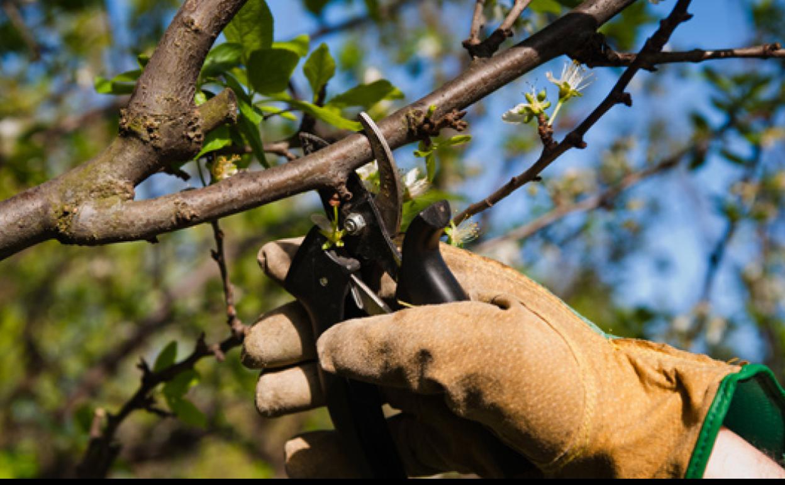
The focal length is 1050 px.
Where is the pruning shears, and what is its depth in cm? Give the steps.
Location: (356, 288)
Edge pixels: (360, 474), (372, 122)
Apparent size = √((372 - 360)² + (474 - 122)²) = 352 px
True size ≈ 15.6 cm
Depth = focal length × true size / apparent size = 1050 × 15.6 / 352 = 46.5 cm
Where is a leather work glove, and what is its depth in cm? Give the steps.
Location: (490, 381)
Edge pixels: (246, 349), (706, 409)
Apparent size = √((706 - 246)² + (409 - 349)²) = 464 px
True size ≈ 19.0 cm
Depth = focal length × true size / apparent size = 1050 × 19.0 / 464 = 43.0 cm
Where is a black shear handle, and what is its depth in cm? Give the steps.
Location: (342, 392)
Edge pixels: (309, 232), (377, 477)
Apparent size = √((377 - 309)² + (477 - 232)²) = 254 px
True size ≈ 11.5 cm
Depth = focal length × true size / apparent size = 1050 × 11.5 / 254 = 47.5 cm
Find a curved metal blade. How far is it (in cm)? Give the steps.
Location: (386, 177)
Edge pixels: (364, 111), (395, 234)
Apparent size = √((395 - 364)² + (234 - 111)²) = 127 px
True size ≈ 5.4 cm
Depth = focal length × true size / apparent size = 1050 × 5.4 / 127 = 44.6 cm
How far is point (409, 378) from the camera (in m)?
0.44
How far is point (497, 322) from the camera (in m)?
0.42
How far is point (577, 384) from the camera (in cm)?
41.9
